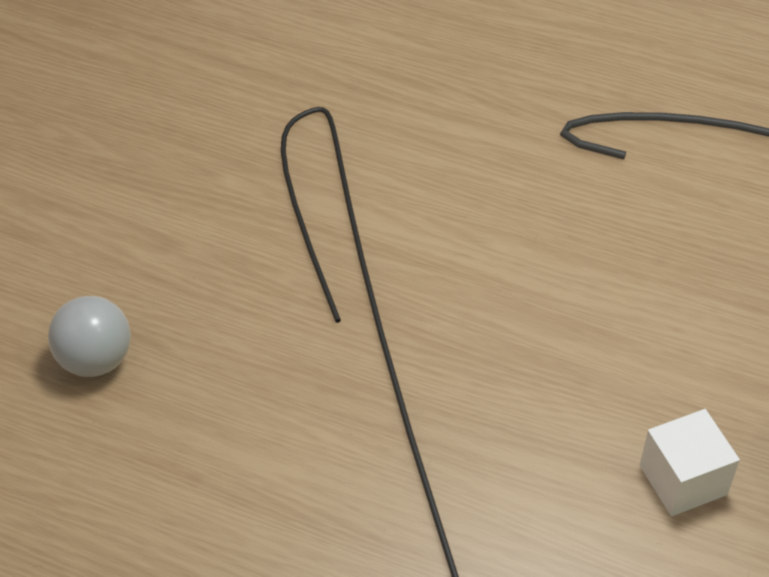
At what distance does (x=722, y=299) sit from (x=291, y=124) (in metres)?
0.28

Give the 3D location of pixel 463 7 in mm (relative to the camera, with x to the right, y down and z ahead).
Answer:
(53, -187, 936)

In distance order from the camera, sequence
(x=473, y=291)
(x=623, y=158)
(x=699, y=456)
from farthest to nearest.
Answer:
(x=623, y=158) > (x=473, y=291) > (x=699, y=456)

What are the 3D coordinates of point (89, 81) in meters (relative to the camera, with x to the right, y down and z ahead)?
(-0.187, -0.131, 0.892)

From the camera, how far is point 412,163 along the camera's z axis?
33.22 inches

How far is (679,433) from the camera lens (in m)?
0.68

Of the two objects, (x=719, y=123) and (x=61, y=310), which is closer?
(x=61, y=310)

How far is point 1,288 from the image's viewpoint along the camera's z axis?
785mm

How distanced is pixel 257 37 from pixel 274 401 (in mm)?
290

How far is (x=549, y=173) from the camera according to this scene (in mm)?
837

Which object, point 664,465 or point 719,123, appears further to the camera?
point 719,123

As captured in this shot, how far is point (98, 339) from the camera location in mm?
716

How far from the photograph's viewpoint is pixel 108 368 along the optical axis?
72.9 cm

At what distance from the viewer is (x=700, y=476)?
668mm

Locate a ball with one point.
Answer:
[88, 336]

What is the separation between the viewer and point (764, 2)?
0.94 meters

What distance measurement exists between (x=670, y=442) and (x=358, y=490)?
0.15 meters

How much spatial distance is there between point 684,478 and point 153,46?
0.46 m
